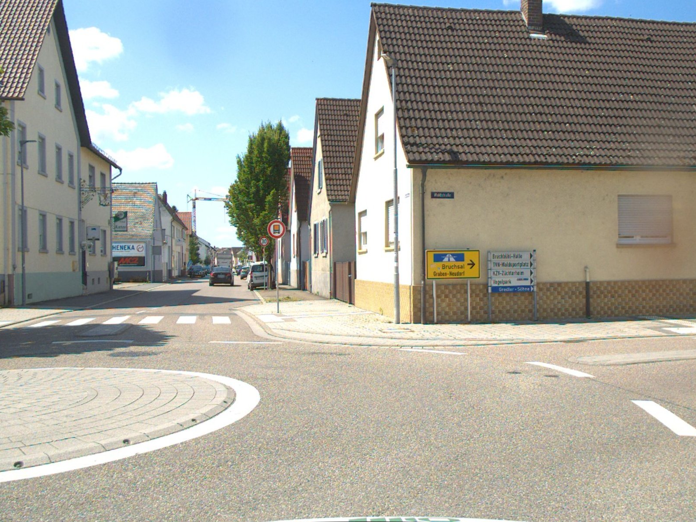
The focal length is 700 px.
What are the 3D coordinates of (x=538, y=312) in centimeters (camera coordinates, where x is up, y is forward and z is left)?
(-127, 1781, -486)

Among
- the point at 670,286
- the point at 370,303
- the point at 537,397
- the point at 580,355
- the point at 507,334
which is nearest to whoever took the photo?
the point at 537,397

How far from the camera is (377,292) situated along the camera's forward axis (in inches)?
840

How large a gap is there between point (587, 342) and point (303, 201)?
3221cm

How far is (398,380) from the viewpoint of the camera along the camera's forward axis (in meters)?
8.93

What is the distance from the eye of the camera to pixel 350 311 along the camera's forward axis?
74.7ft

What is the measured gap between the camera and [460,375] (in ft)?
30.4

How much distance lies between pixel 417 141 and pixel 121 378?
1065cm

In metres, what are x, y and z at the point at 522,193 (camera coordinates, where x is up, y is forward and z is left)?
(1.65, 17.90, -4.49)

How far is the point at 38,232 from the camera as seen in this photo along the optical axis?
31561 mm

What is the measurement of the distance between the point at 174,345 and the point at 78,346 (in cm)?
177

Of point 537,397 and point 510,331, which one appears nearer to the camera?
point 537,397

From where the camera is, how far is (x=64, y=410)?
6.91 m

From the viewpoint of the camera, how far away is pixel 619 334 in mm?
14883

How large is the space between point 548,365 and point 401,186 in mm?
9053

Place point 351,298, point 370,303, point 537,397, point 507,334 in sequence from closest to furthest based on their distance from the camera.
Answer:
1. point 537,397
2. point 507,334
3. point 370,303
4. point 351,298

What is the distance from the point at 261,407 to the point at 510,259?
37.9 feet

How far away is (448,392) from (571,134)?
498 inches

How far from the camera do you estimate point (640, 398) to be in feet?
25.4

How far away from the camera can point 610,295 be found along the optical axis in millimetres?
18272

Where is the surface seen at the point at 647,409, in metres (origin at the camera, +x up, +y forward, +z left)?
(-1.45, 7.14, -3.07)

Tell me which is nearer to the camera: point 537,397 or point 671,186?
point 537,397

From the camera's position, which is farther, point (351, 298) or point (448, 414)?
point (351, 298)
